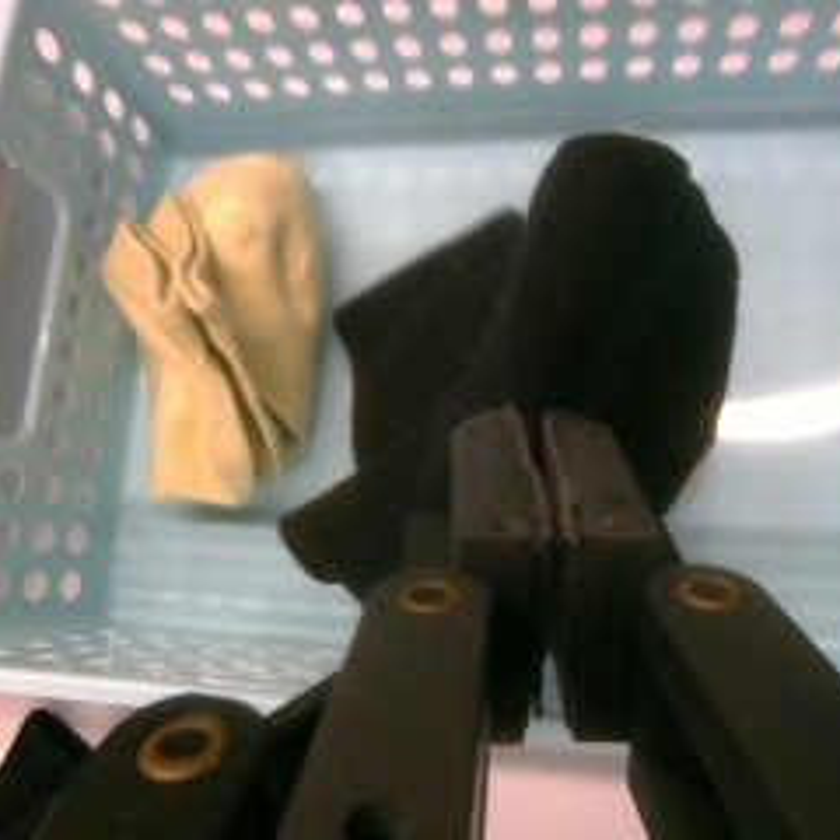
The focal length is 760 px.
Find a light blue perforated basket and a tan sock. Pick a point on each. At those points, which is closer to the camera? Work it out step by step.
Light blue perforated basket: at (418, 54), depth ≈ 24.4 cm
Tan sock: at (225, 330), depth ≈ 21.4 cm
Comparison: 21.4 < 24.4
Closer to the camera: tan sock
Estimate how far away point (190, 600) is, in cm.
26.2
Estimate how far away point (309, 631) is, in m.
0.254
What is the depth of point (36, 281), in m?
0.235
